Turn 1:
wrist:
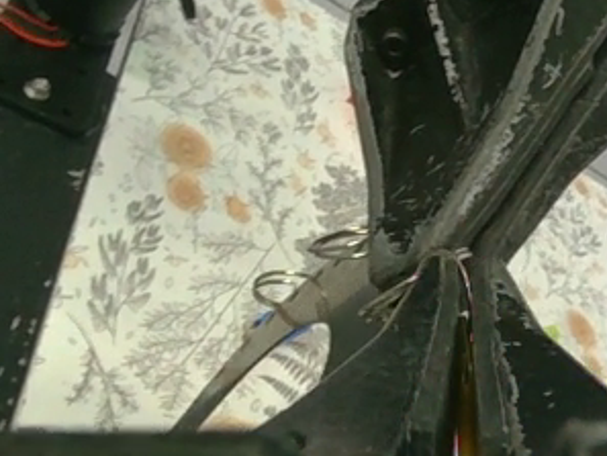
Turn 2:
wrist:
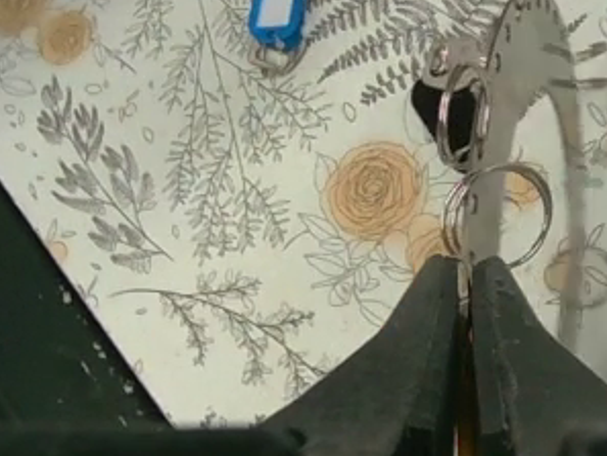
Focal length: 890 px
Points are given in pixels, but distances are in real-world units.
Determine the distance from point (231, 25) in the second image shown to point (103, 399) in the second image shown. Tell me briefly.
Close to 16.1 centimeters.

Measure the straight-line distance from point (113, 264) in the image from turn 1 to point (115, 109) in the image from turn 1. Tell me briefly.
They're about 12.2 centimeters apart.

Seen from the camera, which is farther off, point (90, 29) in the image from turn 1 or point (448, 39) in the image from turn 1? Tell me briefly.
Point (90, 29) in the image from turn 1 sits farther back.

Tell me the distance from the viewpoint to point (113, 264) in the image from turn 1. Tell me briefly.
54.3 centimeters.

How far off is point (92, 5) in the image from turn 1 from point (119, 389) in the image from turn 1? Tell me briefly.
I get 24.6 centimeters.

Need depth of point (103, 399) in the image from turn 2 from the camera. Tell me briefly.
About 35.9 centimeters from the camera.

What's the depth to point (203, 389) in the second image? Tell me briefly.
About 34.3 centimeters.

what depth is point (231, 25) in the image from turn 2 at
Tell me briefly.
38.9 centimeters or so.

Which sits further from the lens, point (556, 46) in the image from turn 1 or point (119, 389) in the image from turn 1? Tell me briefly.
Point (119, 389) in the image from turn 1.

